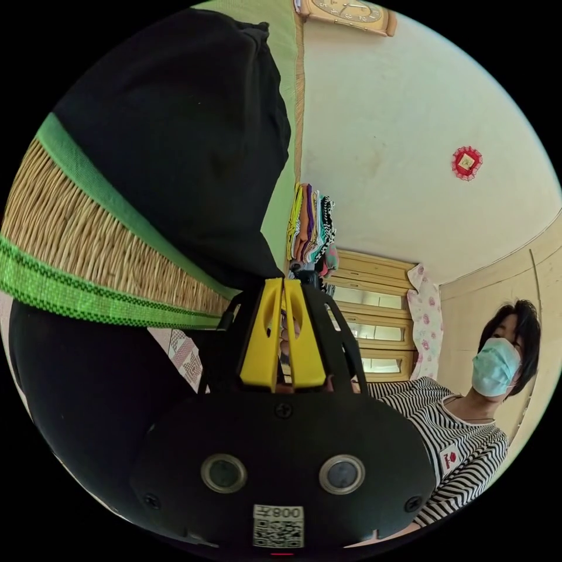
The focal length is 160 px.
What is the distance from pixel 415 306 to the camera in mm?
1746

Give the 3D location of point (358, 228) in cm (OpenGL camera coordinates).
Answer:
(81.2, 63.0, -162.8)

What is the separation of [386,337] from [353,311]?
586mm

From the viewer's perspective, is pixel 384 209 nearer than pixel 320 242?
No

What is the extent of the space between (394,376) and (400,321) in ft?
2.345

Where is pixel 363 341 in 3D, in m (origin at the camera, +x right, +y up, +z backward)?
(0.972, -0.675, -1.805)

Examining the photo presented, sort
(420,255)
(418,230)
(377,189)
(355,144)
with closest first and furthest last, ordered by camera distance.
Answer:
(355,144) < (377,189) < (418,230) < (420,255)

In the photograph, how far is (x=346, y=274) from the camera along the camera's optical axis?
1.989m

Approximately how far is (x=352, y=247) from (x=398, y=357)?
159.1 centimetres

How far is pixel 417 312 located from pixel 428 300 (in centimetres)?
33.2

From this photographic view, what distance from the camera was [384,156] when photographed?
2.529 feet

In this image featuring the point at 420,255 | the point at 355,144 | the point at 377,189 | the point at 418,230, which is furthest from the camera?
the point at 420,255

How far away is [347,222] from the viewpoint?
1588 mm

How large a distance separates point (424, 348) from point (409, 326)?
14.33 inches

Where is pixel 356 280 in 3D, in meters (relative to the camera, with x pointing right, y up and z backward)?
(0.907, 0.071, -1.957)

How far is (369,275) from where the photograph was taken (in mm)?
1957

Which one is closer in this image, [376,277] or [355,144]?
[355,144]

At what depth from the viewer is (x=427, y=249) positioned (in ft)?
5.107

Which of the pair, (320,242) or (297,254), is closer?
(320,242)

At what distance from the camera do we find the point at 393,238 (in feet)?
5.289

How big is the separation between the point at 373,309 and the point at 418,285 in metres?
0.795

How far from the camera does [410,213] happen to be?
1.178 meters

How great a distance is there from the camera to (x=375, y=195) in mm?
1135
